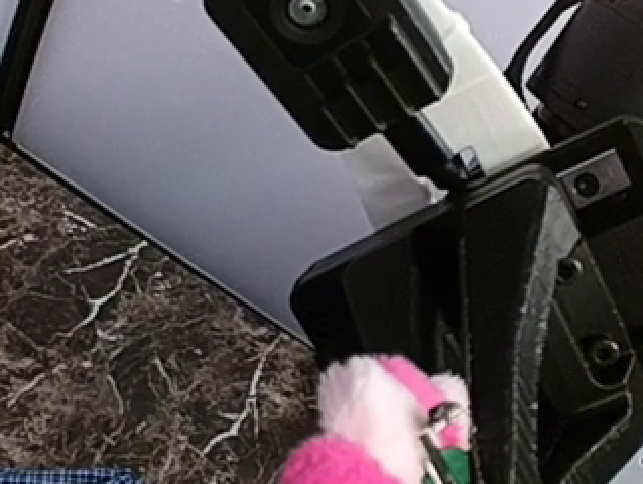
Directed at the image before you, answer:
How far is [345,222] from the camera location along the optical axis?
2.345 feet

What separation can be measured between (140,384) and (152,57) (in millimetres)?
366

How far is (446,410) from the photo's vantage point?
3.45 inches

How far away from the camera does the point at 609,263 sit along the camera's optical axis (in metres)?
0.151

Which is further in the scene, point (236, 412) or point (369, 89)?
point (236, 412)

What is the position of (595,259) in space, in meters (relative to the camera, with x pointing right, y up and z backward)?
(0.064, -0.003, -0.152)

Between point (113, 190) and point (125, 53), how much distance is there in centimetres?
16.3

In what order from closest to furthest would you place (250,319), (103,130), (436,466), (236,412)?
(436,466) → (236,412) → (250,319) → (103,130)

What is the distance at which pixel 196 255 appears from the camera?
78.4cm

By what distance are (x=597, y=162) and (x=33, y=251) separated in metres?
0.577

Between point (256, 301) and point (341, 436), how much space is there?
28.07 inches

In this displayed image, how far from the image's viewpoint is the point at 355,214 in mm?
709

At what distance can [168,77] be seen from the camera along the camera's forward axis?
728 millimetres

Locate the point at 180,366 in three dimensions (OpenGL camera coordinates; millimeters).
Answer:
(-124, -107, -591)

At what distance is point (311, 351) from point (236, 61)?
12.14 inches

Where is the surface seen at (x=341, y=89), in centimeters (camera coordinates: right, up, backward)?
(0.4, 3.3, -14.6)

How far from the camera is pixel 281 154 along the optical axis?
2.341 feet

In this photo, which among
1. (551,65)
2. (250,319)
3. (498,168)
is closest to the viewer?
(498,168)

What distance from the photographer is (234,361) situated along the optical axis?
62.8 centimetres

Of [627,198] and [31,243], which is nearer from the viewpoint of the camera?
[627,198]

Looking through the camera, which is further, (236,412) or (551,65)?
(236,412)

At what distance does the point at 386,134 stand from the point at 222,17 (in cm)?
4.8

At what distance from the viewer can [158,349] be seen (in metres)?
0.593
